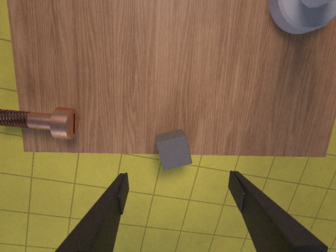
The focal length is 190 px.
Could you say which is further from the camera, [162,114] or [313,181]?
[313,181]

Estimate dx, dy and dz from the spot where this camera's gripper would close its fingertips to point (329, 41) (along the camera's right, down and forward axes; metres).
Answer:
(0.212, -0.160, 0.102)

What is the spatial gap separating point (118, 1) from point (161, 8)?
0.163 feet

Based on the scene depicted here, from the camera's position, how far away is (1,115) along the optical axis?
0.21 m

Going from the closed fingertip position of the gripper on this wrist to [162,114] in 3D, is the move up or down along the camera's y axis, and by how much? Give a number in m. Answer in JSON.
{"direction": "up", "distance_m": 0.060}

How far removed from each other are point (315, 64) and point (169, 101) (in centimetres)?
21.0

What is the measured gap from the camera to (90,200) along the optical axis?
0.28 metres

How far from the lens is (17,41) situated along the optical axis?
0.22 m

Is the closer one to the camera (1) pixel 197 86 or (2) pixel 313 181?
(1) pixel 197 86

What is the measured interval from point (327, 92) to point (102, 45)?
1.050ft

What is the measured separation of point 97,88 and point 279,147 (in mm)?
276

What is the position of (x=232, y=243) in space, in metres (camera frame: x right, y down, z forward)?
(0.109, 0.198, 0.319)

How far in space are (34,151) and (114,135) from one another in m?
0.11

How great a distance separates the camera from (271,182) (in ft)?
0.98

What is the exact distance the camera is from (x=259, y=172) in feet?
0.96

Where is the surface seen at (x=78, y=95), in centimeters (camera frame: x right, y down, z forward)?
(-11.4, -3.9, 24.1)

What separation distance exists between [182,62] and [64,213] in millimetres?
273

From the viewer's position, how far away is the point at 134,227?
0.29m

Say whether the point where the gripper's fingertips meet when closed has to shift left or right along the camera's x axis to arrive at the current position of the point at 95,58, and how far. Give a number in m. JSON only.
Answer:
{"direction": "left", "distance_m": 0.099}

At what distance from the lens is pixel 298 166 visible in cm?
29.8

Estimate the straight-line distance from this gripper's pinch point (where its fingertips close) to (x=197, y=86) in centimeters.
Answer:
14.1

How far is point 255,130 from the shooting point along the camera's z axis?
0.907ft

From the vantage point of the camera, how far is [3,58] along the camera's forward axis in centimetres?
22.4

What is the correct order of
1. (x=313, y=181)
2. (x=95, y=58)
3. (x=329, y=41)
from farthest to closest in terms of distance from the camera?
(x=313, y=181) > (x=329, y=41) > (x=95, y=58)

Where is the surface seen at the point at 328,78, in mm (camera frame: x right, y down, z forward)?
(229, -68, 269)

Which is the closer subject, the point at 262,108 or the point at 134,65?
the point at 134,65

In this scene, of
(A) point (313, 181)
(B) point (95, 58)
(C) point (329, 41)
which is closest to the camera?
(B) point (95, 58)
